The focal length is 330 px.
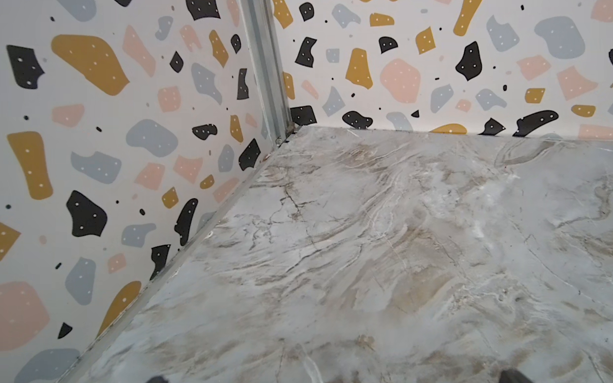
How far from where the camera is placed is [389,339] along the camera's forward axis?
224mm

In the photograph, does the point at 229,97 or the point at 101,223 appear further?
the point at 229,97

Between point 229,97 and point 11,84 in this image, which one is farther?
point 229,97

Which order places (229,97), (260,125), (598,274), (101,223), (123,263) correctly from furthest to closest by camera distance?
(260,125) > (229,97) > (123,263) > (101,223) > (598,274)

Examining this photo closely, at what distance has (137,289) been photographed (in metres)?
0.366

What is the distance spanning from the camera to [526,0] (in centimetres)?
36.7

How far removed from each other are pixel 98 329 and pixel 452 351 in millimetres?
319

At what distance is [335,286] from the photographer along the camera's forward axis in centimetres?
26.9

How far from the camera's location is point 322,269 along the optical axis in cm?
28.6

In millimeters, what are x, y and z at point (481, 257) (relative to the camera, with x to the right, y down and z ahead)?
(149, 53, 267)

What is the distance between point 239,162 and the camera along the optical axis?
0.506 meters

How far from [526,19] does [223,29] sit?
37.5 cm

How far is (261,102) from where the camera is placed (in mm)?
539

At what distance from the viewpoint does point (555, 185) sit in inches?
12.85

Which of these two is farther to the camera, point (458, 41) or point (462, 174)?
point (458, 41)

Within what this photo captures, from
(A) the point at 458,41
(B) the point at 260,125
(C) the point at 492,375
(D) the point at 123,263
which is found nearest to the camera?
(C) the point at 492,375

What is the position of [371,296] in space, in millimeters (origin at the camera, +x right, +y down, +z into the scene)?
(52, 78, 256)

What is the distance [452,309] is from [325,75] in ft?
1.238

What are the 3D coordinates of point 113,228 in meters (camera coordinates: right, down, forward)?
(-0.187, 0.035, 0.340)

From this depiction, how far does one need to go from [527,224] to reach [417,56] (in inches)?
10.19

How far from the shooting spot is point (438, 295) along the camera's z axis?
24.7cm

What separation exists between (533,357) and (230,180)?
0.404 m

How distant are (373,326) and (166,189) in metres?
0.278
